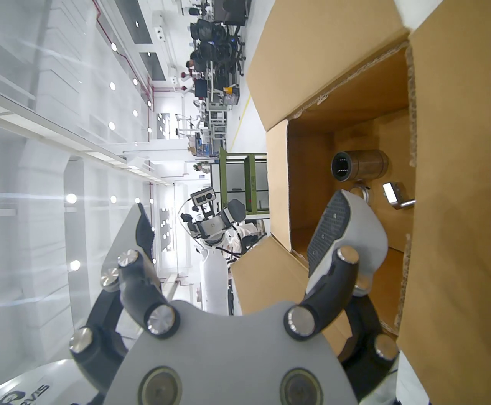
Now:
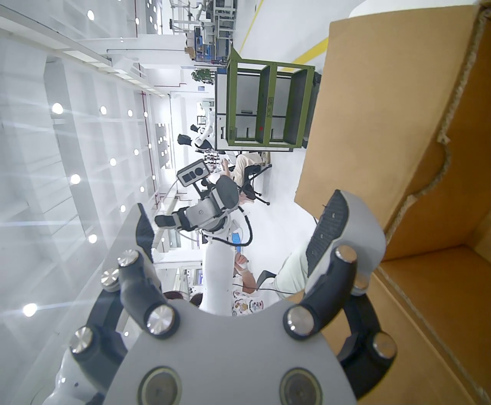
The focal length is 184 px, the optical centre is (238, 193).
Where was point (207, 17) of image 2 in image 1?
[204, 125]
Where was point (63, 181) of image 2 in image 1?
[63, 268]
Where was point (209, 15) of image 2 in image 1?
[206, 124]
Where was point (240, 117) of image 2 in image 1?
[231, 193]
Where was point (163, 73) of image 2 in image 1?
[169, 167]
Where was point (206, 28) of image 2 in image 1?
[204, 133]
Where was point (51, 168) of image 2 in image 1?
[53, 254]
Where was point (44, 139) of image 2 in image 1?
[55, 224]
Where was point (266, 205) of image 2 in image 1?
hidden
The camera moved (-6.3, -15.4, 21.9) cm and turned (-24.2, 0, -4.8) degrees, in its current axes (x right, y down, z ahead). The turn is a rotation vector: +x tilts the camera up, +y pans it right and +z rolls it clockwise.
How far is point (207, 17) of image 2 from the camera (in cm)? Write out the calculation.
Same point in image 1: (204, 125)
Lens distortion: too large to triangulate
Estimated depth ≈ 383.7 cm
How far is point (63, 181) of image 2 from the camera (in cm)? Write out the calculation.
Same point in image 1: (63, 268)
Lens distortion: too large to triangulate
Estimated depth ≈ 350.4 cm
